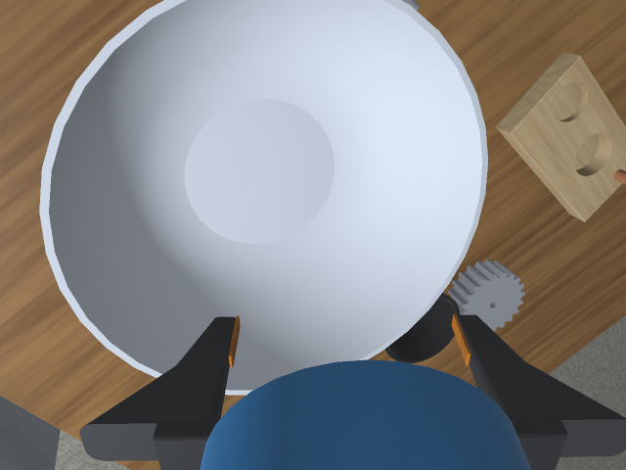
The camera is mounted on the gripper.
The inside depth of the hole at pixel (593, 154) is 0.011 metres.
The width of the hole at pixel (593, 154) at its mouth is 0.027 metres.
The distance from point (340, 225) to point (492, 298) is 0.120 metres.
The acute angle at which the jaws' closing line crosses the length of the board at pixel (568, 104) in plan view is 43 deg.
